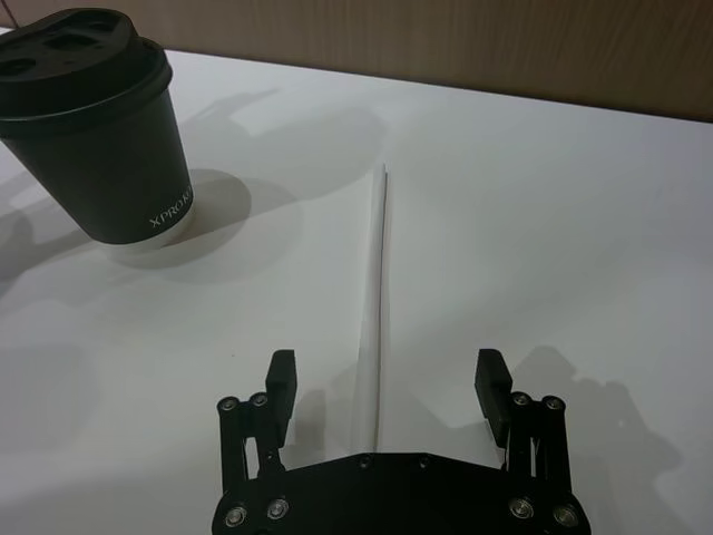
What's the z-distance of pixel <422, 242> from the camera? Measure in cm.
about 25.5 cm
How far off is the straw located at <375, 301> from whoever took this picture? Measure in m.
about 0.227 m
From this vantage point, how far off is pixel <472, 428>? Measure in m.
about 0.182 m
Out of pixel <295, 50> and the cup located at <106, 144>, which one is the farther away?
pixel <295, 50>
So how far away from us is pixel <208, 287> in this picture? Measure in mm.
about 236 mm
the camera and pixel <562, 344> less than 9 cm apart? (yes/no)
no
